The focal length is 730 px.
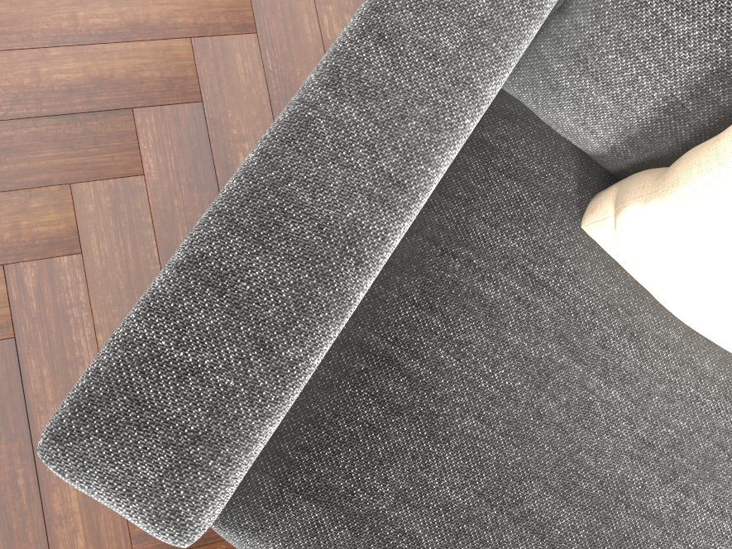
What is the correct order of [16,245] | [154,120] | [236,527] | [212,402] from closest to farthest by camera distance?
1. [212,402]
2. [236,527]
3. [16,245]
4. [154,120]

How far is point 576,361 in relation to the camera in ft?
3.84

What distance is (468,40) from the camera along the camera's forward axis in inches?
35.7

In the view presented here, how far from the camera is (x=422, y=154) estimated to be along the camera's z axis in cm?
87

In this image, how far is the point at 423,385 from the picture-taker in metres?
1.10

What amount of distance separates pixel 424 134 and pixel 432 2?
0.55ft

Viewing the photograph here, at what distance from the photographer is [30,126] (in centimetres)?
140

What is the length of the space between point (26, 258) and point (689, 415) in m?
1.20

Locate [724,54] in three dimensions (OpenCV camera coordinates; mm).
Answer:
(481, -295, 978)

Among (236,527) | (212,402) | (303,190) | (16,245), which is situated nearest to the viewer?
(212,402)

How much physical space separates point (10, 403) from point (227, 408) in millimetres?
734

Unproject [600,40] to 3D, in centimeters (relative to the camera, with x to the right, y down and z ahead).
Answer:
(34, -34, 106)

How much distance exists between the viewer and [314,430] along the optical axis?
107 centimetres

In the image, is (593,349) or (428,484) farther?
(593,349)

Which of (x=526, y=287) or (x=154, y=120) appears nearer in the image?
(x=526, y=287)

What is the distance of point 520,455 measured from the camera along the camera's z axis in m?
1.12

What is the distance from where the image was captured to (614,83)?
1084 mm

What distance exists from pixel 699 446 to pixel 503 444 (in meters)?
0.36

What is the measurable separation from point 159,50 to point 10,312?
1.90 ft

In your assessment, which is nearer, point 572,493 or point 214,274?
point 214,274

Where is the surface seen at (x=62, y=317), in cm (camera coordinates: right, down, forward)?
(-56, 8, 136)

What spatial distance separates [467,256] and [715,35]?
0.46 meters

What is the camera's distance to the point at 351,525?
1.05 m
